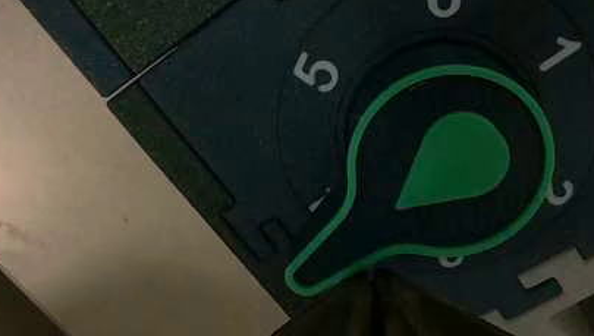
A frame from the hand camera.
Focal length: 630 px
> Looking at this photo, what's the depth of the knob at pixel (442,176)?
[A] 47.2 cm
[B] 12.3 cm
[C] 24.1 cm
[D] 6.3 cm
[B] 12.3 cm
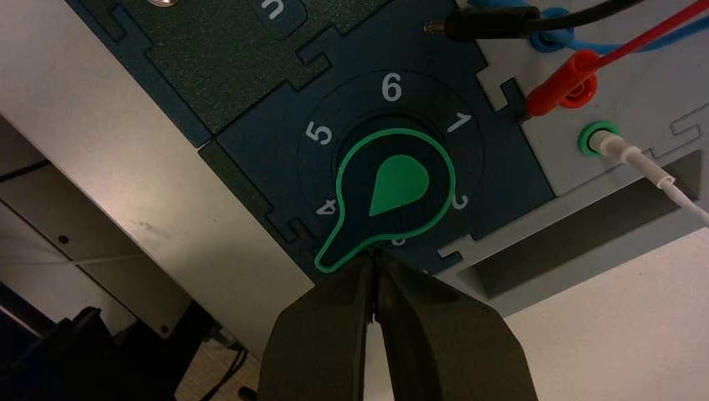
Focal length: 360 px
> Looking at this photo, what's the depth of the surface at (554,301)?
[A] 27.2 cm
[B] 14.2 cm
[A] 27.2 cm
